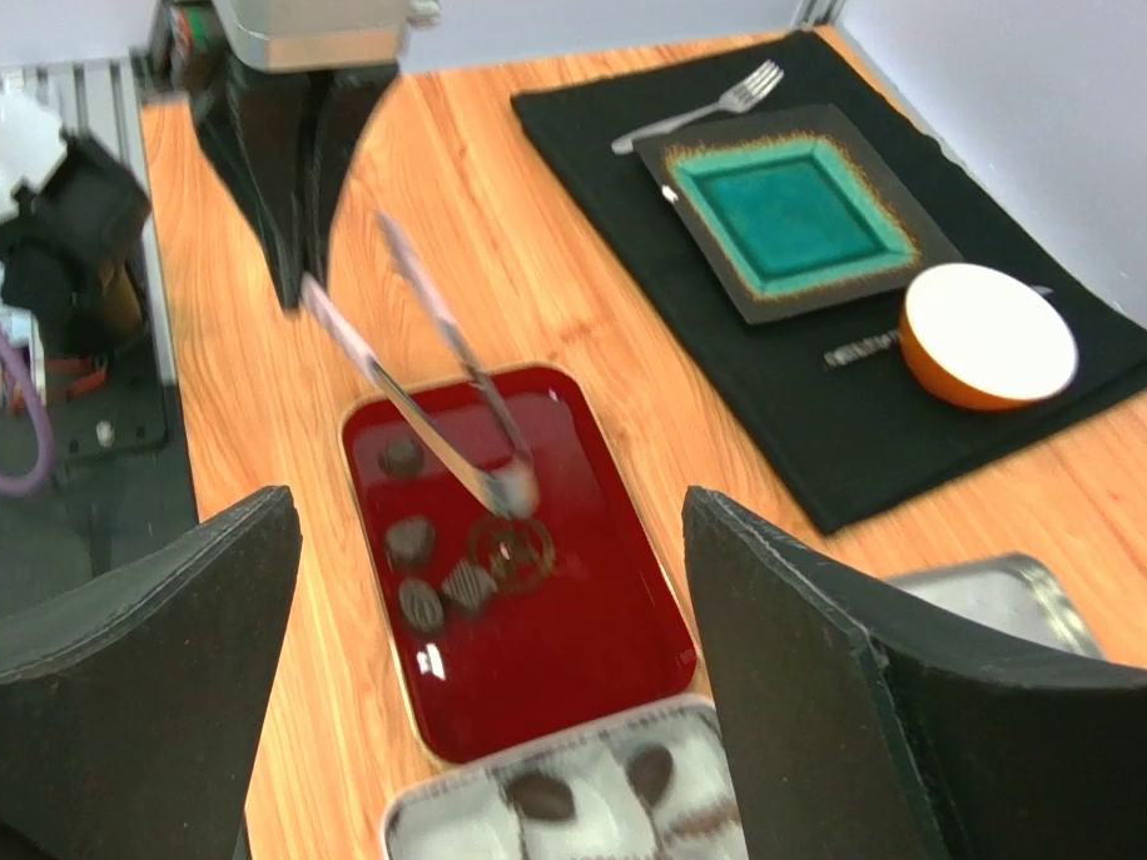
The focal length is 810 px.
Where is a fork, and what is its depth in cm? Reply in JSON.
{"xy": [751, 88], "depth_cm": 76.0}
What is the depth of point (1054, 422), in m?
0.587
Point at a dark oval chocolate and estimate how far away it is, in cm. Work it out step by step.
Location: (540, 799)
Edges: (507, 788), (573, 805)
Size in the image = √((573 - 507)² + (805 - 788)²) = 68 px
Physical size ≈ 3.6 cm
Depth = focal length × physical size / size in the image = 810 × 3.6 / 68 = 42.9 cm
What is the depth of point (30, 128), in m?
0.424
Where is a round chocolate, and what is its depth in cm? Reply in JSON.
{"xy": [418, 598], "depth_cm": 46.4}
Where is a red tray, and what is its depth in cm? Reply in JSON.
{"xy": [574, 651], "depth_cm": 47.0}
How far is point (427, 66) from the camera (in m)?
0.808
